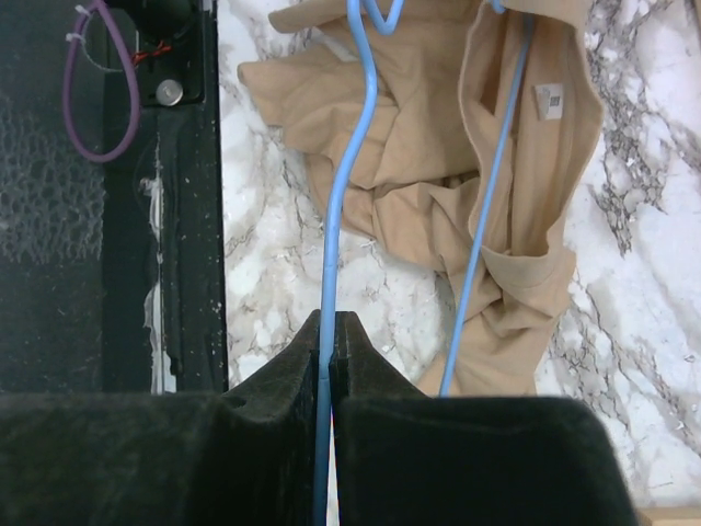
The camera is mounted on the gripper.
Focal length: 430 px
The photo places the spot at pixel (x=378, y=192) at a depth of 40.9 cm.
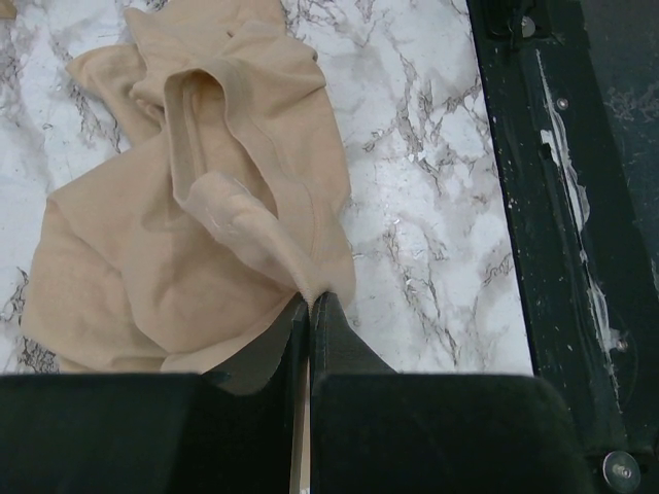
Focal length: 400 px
The photo places the spot at pixel (x=122, y=110) at a depth of 34.7 cm.
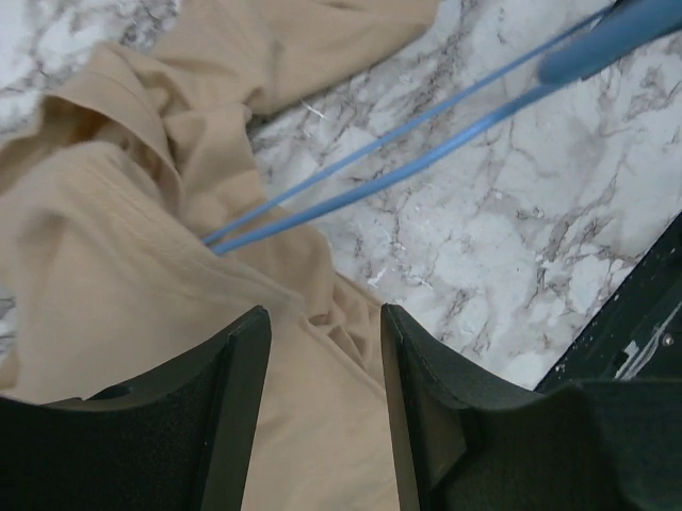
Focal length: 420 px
The photo places the spot at pixel (x=378, y=17) at a depth of 30.0 cm.
